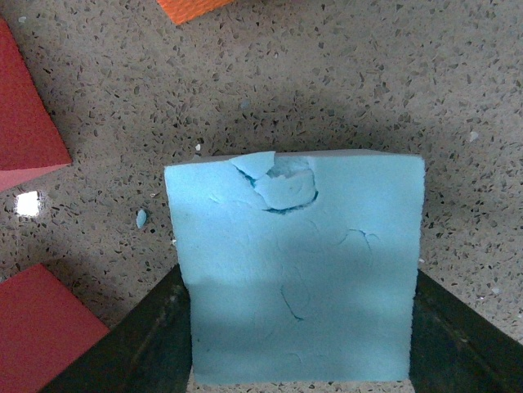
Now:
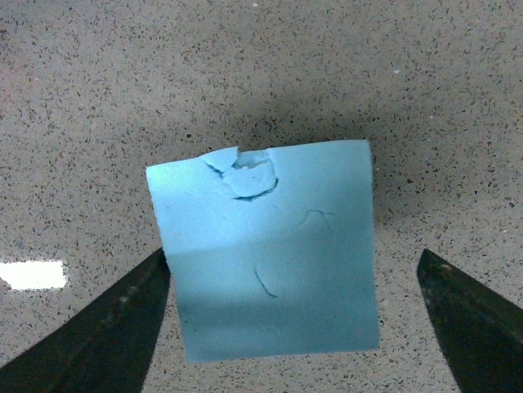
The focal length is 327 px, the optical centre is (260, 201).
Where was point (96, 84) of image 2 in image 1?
[499, 72]
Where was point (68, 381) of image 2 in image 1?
on the gripper
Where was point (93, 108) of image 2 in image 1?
[480, 108]
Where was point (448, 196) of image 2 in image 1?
out of view
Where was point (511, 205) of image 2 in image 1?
out of view
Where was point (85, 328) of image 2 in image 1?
on the gripper
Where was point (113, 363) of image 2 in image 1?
on the gripper
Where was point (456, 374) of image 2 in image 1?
on the gripper
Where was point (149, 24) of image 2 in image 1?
out of view
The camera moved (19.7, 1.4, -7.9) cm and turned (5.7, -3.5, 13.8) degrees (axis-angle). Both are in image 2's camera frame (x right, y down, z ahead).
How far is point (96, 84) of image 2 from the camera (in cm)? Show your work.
In image 1: (499, 72)
Lens distortion: small
With the camera's turn undone = (499, 72) rotated by (-5.7, 3.5, -13.8) degrees = (485, 48)
Shift in x = 485 - 96 = 389 px
Pixels from centre = 485 - 260 = 225 px
Depth = (focal length × move right - pixels from centre × move ahead) / shift = (327 × 19.7 - 225 × (-7.9)) / 389 = (6441.9 - (-1777.5)) / 389 = 8219.4 / 389 = 21.1 cm
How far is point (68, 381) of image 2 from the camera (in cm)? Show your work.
In image 1: it moves with the camera, so can't triangulate
Depth ≈ 5.6 cm
